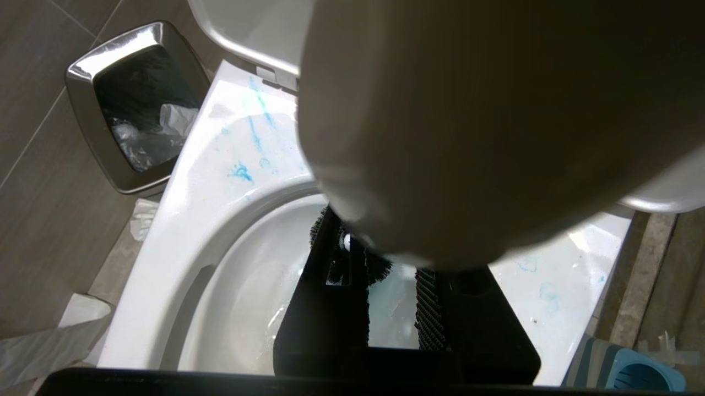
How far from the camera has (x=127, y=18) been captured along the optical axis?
0.572m

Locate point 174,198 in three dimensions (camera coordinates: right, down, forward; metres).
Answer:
(-0.165, 0.003, 0.333)

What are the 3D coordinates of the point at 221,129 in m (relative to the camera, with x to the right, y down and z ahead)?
(-0.125, -0.063, 0.343)

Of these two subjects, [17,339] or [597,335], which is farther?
[597,335]

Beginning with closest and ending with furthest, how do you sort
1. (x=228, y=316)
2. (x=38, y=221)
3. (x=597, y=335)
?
(x=228, y=316) → (x=38, y=221) → (x=597, y=335)

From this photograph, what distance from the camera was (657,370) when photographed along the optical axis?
517 mm

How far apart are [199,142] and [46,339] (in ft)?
1.626

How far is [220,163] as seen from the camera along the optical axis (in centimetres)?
33.8

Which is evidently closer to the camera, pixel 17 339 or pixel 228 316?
pixel 228 316

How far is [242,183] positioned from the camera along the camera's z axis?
1.095ft

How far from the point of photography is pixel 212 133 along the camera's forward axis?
343 mm

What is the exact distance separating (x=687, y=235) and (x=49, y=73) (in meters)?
1.102

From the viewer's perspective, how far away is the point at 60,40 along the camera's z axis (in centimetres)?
49.7

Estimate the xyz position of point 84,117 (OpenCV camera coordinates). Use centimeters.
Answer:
(-36.6, -10.6, 48.9)

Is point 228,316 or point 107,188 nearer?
point 228,316

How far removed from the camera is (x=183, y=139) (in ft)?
1.904

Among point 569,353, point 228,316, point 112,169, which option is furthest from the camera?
point 112,169

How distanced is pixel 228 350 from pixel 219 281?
0.094 meters

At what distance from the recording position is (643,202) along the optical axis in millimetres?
272

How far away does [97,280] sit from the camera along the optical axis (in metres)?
0.766

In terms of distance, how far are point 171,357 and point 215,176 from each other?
182 millimetres

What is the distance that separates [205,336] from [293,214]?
6.45 inches

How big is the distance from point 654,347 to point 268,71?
75.0 centimetres
